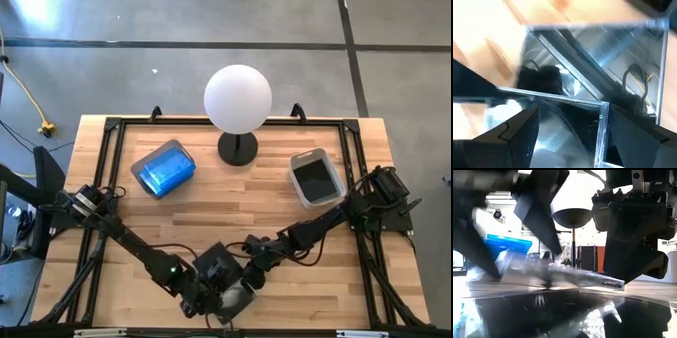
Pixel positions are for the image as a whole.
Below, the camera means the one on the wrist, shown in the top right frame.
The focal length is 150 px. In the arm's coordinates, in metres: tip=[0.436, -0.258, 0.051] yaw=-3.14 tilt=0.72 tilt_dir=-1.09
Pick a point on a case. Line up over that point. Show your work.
Case: at (599, 116)
Spot straight below the gripper: (584, 114)
Error right in the picture ≈ 0.013 m
Error up in the picture ≈ -0.002 m
Picture right, in the arm's axes = (cos(yaw), sin(yaw)) = (cos(-3.14), sin(-3.14)) = (-1.000, -0.002)
Picture up, in the arm's axes = (-sin(yaw), cos(yaw)) = (0.002, -1.000)
Move = error right · picture right + error up · picture up = 0.013 · (-1.000, -0.002) + (-0.002) · (0.002, -1.000) = (-0.013, 0.002) m
New position = tip + move = (0.436, -0.258) + (-0.013, 0.002) = (0.423, -0.256) m
Length of the move = √((-0.013)² + 0.002²) = 0.013 m
Lined up before the move (within 0.02 m)? 0.013 < 0.02, so yes
